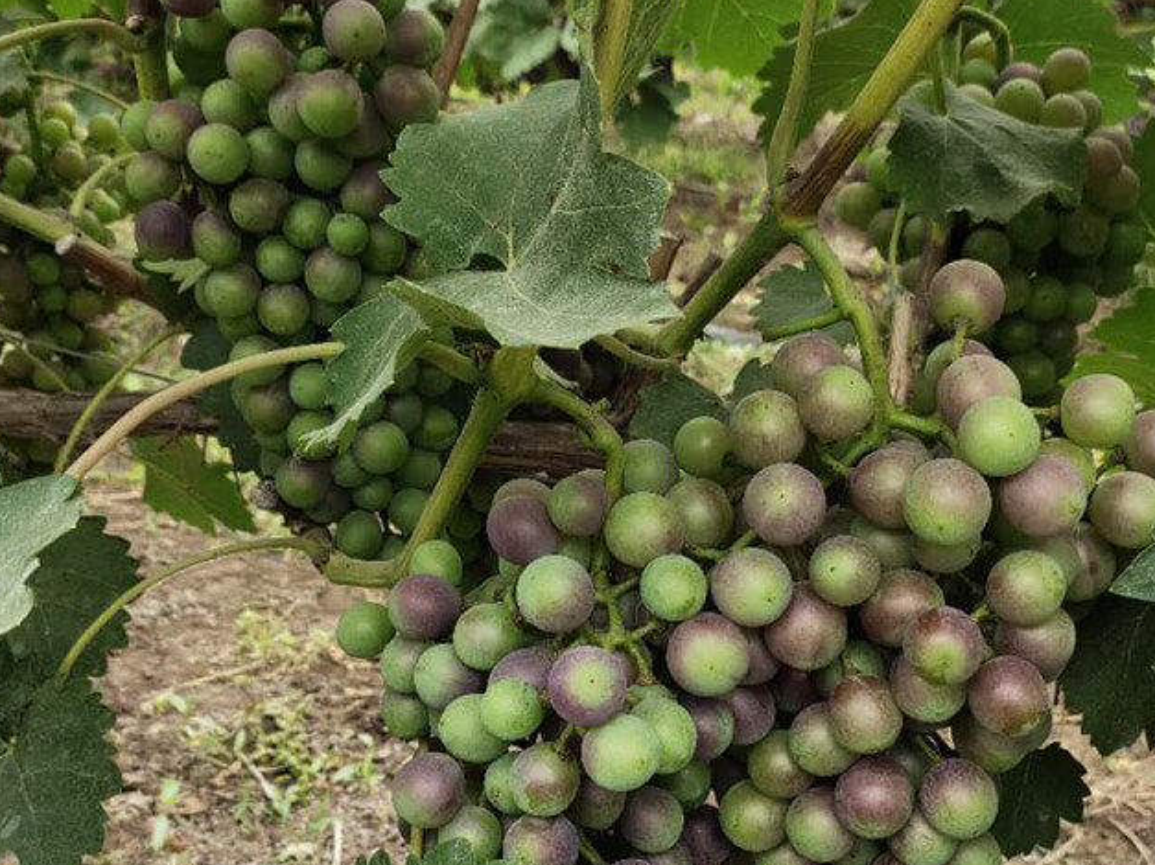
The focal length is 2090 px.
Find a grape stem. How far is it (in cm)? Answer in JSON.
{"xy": [188, 391], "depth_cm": 50.2}
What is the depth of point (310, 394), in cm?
53.4
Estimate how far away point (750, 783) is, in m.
0.464
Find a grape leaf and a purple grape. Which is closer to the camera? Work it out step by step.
Grape leaf: at (41, 724), depth ≈ 54.1 cm
Purple grape: at (1008, 696), depth ≈ 43.0 cm
Comparison: 43.0 < 54.1
Closer to the camera: purple grape
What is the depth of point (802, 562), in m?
0.456
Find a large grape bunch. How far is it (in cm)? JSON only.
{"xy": [774, 659], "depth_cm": 45.1}
